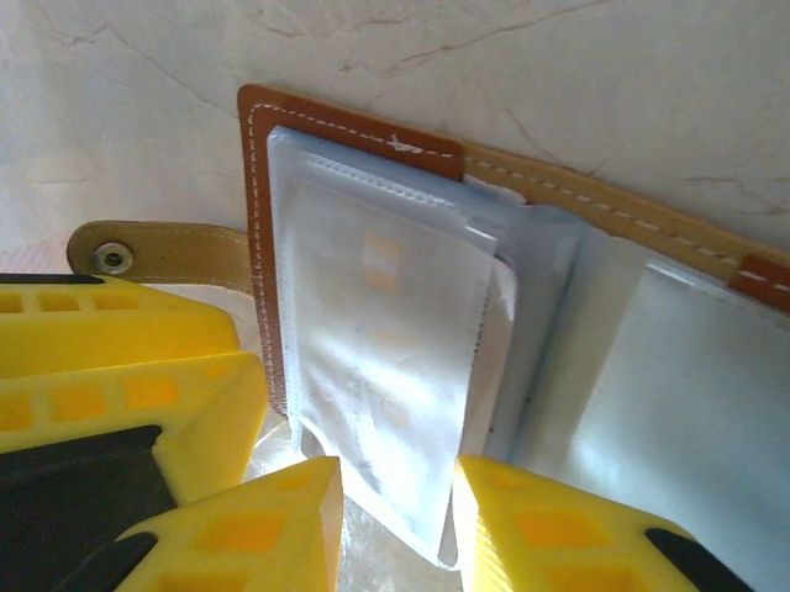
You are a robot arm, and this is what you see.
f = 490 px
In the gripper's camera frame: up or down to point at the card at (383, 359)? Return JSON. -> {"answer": "up"}
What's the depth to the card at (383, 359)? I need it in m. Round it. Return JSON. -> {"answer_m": 0.10}
